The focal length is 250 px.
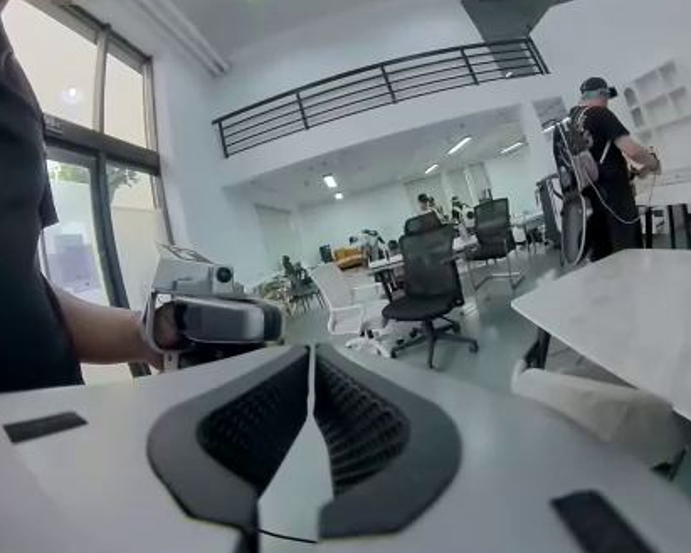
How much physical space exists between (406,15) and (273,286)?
5.818m

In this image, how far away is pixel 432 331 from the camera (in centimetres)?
202.2

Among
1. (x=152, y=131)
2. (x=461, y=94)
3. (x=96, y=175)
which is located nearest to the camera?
(x=96, y=175)

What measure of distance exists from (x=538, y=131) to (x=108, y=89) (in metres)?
6.454

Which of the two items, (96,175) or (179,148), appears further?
(179,148)

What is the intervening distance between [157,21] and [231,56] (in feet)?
5.820

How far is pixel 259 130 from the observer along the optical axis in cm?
375.6

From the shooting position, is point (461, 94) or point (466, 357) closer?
point (466, 357)

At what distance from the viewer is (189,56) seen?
2781 millimetres

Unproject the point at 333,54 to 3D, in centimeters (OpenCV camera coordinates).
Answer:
(-11.1, -385.3, 340.9)

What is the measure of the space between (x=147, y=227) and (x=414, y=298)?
9.985 ft

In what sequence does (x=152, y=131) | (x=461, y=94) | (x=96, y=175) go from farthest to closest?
(x=461, y=94) > (x=152, y=131) > (x=96, y=175)

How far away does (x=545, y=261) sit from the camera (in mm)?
3233

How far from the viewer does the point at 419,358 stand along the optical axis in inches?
79.70

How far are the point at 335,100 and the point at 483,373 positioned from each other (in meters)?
4.215

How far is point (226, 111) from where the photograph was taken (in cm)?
369.3

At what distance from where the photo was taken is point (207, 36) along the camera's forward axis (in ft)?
9.069

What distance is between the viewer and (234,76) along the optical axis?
11.640 ft

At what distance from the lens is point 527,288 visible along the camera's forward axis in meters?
2.608

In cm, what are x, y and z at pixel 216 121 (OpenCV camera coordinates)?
(-232.9, -273.8, 365.9)

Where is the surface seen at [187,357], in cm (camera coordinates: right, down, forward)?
(-13.0, 7.4, 19.3)

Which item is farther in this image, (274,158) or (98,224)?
(274,158)

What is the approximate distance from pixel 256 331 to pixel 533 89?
17.894ft
